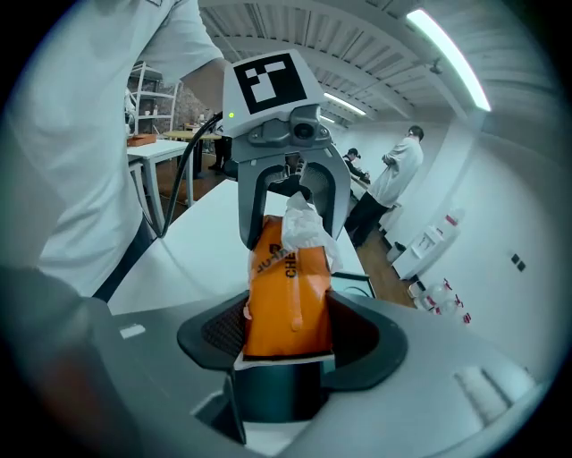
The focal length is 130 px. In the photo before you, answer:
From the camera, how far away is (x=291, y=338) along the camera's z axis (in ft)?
0.213

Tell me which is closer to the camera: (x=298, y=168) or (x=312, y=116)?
(x=312, y=116)

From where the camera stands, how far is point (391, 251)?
1.750 m

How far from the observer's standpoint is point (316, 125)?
9.6 centimetres

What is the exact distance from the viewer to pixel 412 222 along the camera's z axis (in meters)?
1.661

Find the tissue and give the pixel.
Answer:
(307,224)

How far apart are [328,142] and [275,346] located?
167 millimetres

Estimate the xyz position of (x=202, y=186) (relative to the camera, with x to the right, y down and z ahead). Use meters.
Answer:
(-1.235, -0.598, 1.739)

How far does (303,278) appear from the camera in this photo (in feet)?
0.290

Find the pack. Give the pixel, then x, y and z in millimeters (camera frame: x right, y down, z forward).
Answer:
(289, 301), at (1, 46, 78)

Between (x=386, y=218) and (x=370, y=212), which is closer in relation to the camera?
(x=370, y=212)

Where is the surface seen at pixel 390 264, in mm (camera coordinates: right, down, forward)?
(1534, 550, 1687)

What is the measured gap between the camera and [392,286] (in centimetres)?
136.3

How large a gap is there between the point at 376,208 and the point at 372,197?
136 millimetres

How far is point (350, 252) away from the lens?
1.566 feet

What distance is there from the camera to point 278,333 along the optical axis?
0.067m

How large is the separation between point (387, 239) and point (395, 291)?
3.438 feet

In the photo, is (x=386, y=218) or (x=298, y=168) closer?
(x=298, y=168)

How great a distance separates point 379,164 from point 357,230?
216.9cm
